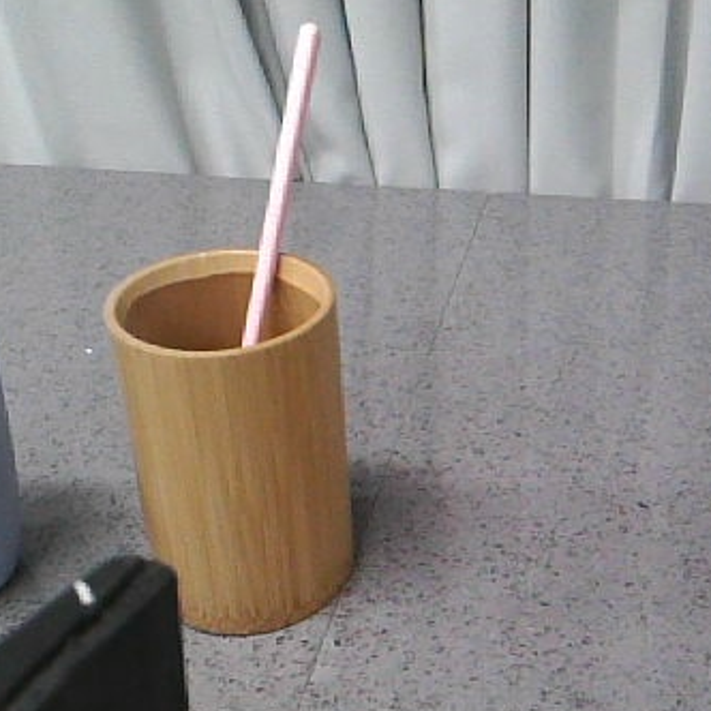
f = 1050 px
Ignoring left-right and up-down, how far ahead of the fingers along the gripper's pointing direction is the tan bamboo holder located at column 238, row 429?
Approx. 235 mm.
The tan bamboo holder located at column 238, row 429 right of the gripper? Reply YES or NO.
NO
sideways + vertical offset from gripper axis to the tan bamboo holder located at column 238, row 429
Left 95 mm / down 89 mm.
